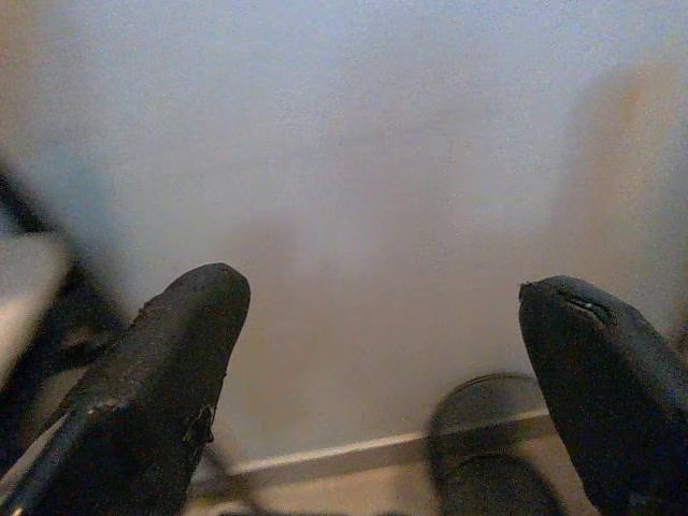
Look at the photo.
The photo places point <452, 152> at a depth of 40.5cm.
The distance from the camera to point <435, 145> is 39.9cm.
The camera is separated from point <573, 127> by 40.0cm.
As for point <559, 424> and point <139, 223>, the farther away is point <139, 223>.
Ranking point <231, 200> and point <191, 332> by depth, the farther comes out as point <231, 200>.
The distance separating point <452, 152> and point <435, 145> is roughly 1.8cm.
